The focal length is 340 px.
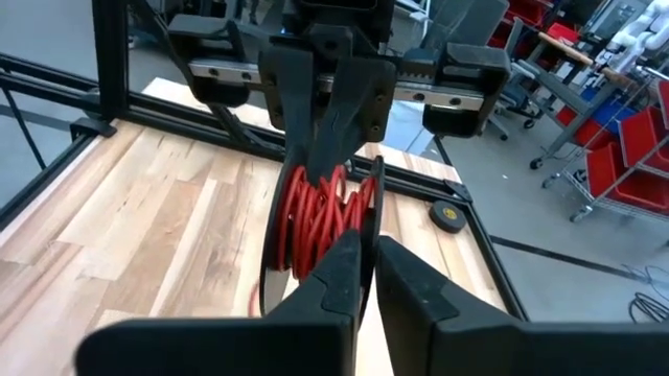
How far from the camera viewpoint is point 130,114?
0.59 meters

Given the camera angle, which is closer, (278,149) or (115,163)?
(115,163)

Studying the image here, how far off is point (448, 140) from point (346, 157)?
10.094 feet

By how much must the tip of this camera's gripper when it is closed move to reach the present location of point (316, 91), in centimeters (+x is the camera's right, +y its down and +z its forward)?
(-2.1, -6.9, 6.5)

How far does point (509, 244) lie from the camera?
7.043 feet

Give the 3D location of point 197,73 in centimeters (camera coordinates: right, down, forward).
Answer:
(-8.0, -6.7, 19.4)

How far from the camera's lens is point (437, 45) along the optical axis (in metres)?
2.88

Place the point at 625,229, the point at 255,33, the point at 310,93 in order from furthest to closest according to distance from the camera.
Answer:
the point at 625,229
the point at 255,33
the point at 310,93

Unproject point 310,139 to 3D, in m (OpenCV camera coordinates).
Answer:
(-0.011, -0.023, 0.154)

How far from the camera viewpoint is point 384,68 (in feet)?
0.52

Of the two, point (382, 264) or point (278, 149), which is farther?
point (278, 149)

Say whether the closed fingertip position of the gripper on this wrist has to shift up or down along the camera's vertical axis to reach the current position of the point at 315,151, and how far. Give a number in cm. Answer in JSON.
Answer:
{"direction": "up", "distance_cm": 3.5}

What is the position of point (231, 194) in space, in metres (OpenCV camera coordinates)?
(-0.171, 0.008, 0.555)

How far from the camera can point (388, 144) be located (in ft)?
6.33

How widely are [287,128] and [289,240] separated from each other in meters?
0.06

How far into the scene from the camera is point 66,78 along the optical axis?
1.954 ft

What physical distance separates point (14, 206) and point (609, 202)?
3.37 meters

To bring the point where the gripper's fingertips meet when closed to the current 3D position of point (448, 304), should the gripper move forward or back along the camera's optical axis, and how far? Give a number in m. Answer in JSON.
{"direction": "back", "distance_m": 0.046}

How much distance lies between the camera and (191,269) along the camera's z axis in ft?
1.42

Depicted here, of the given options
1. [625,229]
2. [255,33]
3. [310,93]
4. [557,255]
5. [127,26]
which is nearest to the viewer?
[310,93]

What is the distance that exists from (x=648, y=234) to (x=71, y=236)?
4.10 m

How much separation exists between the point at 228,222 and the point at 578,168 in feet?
11.30

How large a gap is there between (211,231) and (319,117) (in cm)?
37.0

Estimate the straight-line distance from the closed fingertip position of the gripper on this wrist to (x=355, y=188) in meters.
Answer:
0.58

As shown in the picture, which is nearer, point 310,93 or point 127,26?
point 310,93

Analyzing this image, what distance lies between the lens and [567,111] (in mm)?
3246

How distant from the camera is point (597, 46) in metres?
3.31
